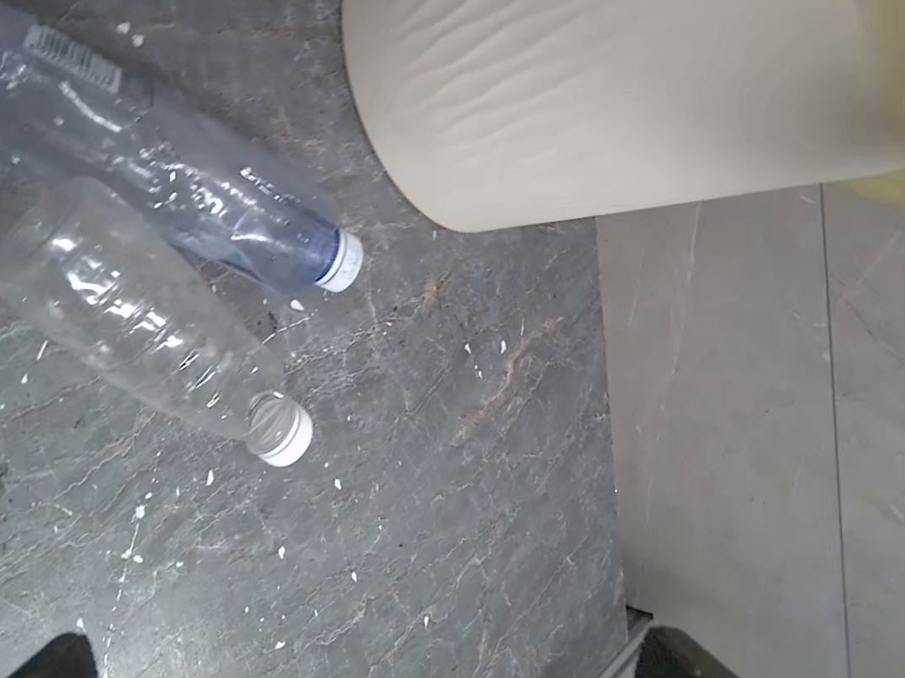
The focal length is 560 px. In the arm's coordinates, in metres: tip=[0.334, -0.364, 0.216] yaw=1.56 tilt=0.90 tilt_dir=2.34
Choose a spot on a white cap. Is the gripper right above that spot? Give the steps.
White cap: pixel (300, 436)
Where the gripper would land: (53, 521)
Error right in the picture ≈ 0.104 m
Error up in the picture ≈ 0.032 m
Picture right, in the arm's axes = (cos(yaw), sin(yaw)) = (cos(1.56), sin(1.56)) = (0.011, 1.000)
Picture up, in the arm's axes = (-sin(yaw), cos(yaw)) = (-1.000, 0.011)
Move = error right × picture right + error up × picture up = 0.104 × (0.011, 1.000) + 0.032 × (-1.000, 0.011) = (-0.031, 0.104) m
Target = tip + move = (0.334, -0.364) + (-0.031, 0.104) = (0.303, -0.260) m
Distance to move = √((-0.031)² + 0.104²) = 0.109 m
Lined up (within 0.02 m)? 0.109 ≥ 0.02, so no
